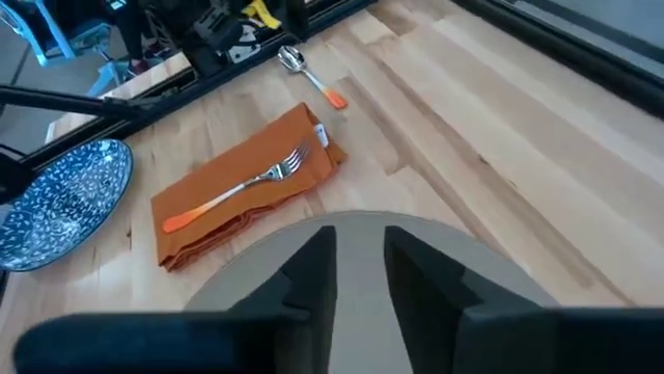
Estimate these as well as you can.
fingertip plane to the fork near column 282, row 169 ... 0.270 m
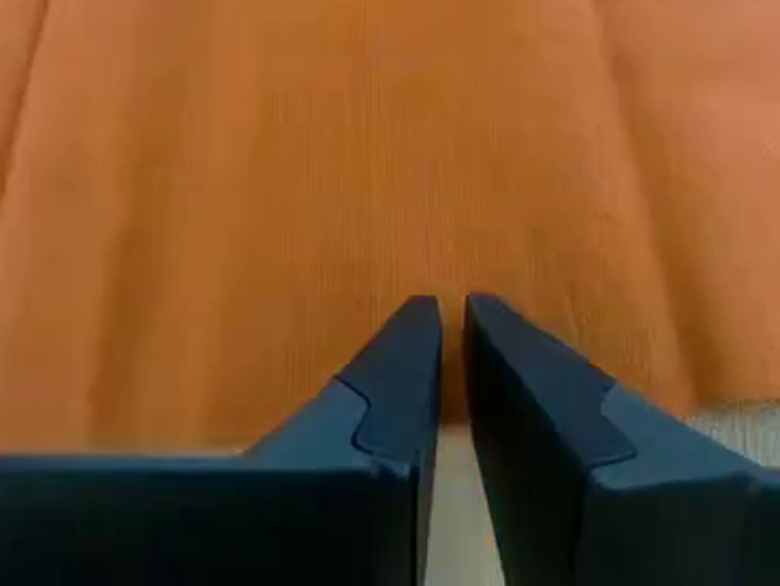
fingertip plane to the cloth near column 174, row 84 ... 0.040 m
